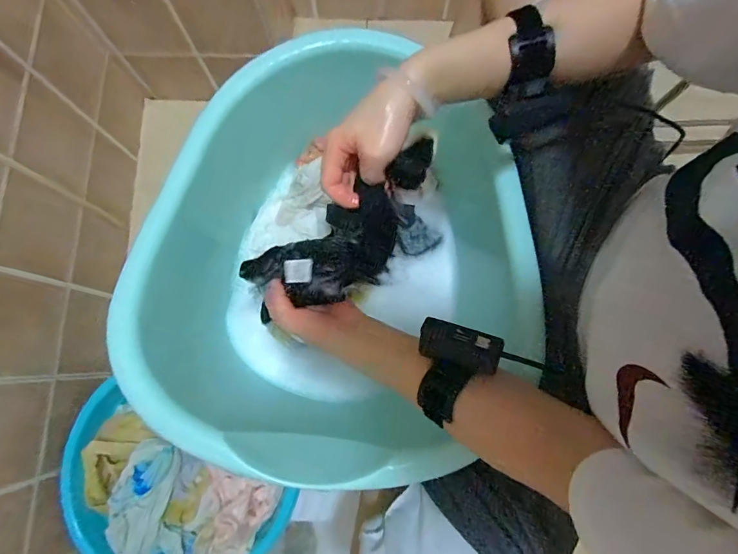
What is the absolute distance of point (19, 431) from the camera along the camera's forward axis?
0.592 meters

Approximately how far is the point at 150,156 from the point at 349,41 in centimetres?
54.8

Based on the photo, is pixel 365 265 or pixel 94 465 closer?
pixel 365 265

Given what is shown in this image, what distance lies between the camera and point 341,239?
468 mm

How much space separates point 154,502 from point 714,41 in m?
0.843

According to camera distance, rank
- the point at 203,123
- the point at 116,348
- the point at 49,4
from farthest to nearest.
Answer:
the point at 49,4, the point at 203,123, the point at 116,348

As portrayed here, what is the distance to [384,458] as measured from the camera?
40.3 cm

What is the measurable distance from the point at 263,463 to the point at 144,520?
391mm

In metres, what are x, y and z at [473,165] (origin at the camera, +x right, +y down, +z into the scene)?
(0.159, -0.169, 0.612)

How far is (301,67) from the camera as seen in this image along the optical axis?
0.536 m

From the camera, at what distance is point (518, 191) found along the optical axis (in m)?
0.487

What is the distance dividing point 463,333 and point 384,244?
0.535ft

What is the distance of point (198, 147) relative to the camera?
0.516m

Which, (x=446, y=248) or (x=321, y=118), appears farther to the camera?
(x=446, y=248)

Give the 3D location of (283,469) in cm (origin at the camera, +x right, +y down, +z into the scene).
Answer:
(-8.3, 18.5, 38.7)

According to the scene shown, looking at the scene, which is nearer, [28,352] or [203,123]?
[203,123]

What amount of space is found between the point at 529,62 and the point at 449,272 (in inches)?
14.87

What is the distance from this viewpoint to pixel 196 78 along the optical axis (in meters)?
0.836

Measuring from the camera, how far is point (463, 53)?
13.32 inches

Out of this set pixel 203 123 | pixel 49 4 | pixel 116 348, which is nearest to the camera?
pixel 116 348

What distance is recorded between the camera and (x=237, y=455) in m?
0.386

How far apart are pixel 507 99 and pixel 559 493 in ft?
1.103

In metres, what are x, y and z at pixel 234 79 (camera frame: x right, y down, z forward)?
(-0.173, -0.253, 0.516)
